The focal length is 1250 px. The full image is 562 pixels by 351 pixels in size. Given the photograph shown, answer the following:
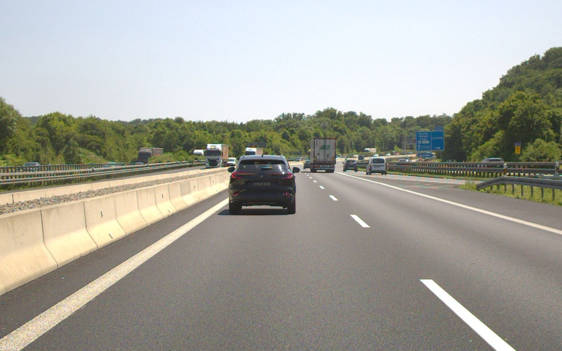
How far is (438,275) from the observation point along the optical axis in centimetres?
1603

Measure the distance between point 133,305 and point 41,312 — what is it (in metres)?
1.14

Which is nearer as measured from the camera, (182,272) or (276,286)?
(276,286)

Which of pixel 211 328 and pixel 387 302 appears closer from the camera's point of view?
pixel 211 328

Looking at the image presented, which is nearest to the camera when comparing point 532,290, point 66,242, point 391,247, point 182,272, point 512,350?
point 512,350

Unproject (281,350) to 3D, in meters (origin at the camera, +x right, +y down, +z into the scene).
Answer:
(0.00, 1.37, 9.83)

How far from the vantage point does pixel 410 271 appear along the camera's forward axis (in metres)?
16.6

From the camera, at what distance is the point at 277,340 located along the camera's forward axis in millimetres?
10586

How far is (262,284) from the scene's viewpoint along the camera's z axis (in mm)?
14783

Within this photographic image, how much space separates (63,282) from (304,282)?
116 inches

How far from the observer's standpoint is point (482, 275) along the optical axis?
52.5 feet

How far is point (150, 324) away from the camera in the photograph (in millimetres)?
11169

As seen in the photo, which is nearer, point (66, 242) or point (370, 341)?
point (370, 341)

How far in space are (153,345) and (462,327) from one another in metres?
2.86

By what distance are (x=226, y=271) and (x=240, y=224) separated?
11.1 m

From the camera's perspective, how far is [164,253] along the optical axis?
1932 centimetres

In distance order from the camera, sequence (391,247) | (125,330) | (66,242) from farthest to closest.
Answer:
(391,247), (66,242), (125,330)

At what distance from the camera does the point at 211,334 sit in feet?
35.1

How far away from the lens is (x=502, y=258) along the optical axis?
18849 millimetres

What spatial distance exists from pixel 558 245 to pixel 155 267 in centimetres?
781

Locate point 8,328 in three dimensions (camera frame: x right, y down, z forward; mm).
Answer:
(-2391, 1341, 11019)

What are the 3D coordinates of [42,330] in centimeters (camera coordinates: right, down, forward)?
(-208, 134, 1093)

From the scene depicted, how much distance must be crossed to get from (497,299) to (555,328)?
7.25 ft
